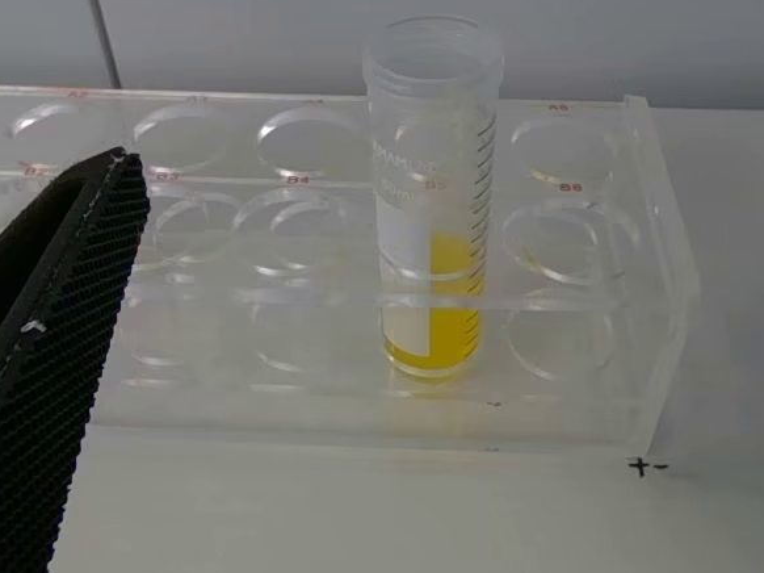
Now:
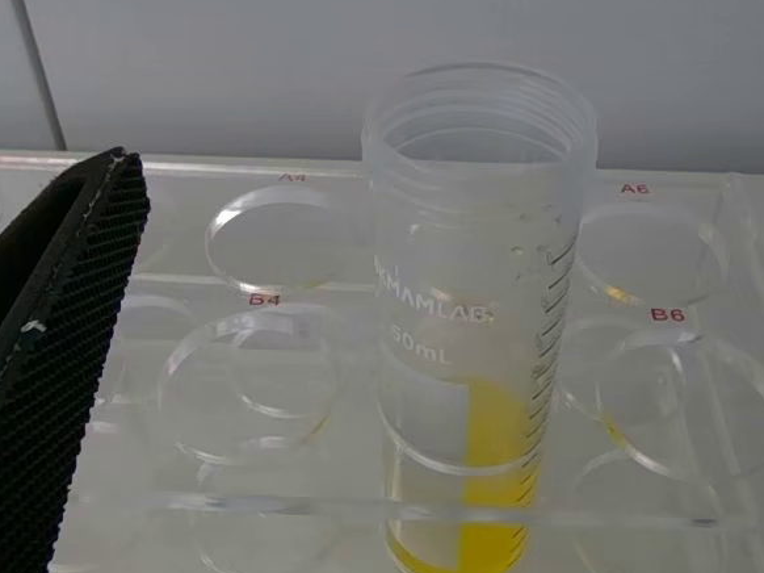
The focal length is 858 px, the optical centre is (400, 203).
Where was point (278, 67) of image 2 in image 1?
[296, 24]
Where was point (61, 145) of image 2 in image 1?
[118, 90]
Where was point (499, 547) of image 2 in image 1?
[457, 340]
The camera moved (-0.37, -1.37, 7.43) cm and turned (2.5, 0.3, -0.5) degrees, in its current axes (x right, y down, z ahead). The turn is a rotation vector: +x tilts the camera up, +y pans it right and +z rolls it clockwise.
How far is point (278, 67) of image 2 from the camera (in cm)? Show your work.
Match in image 1: (296, 24)
Lens distortion: small
Without the rotation = (296, 24) rotated by (-2.5, -0.3, 0.5) degrees = (294, 62)
Disparity in x = 294 - 278 = 16 px
Pixels from centre = 294 - 400 = -106 px
Depth = (focal length * move right - pixels from centre * move ahead) / disparity = (858 * (-0.37) - (-106) * 7.43) / 16 = (-317.46 - (-787.58)) / 16 = 470.12 / 16 = 29.4 cm
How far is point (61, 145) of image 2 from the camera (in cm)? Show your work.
Match in image 1: (118, 90)
Lens distortion: small
Without the rotation = (118, 90) rotated by (-2.5, -0.3, 0.5) degrees = (115, 125)
Disparity in x = 115 - 61 = 54 px
Pixels from centre = 115 - 400 = -285 px
Depth = (focal length * move right - pixels from centre * move ahead) / disparity = (858 * (-0.37) - (-285) * 7.43) / 54 = (-317.46 - (-2117.55)) / 54 = 1800.09 / 54 = 33.3 cm
